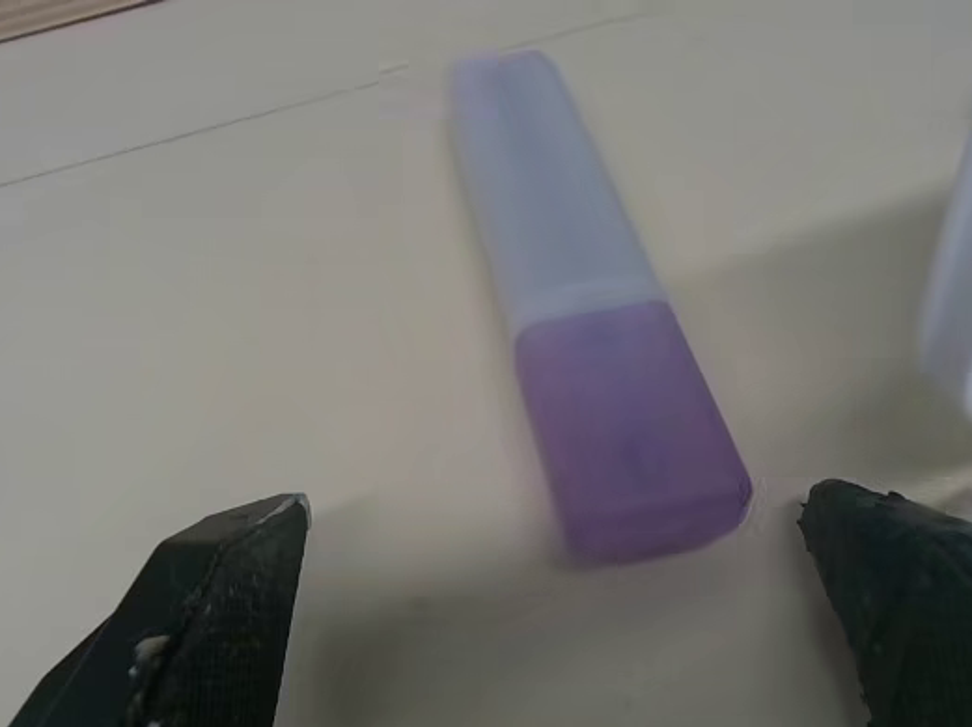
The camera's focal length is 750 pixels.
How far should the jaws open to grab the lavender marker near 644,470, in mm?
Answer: 25
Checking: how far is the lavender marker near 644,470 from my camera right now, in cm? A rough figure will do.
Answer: 10
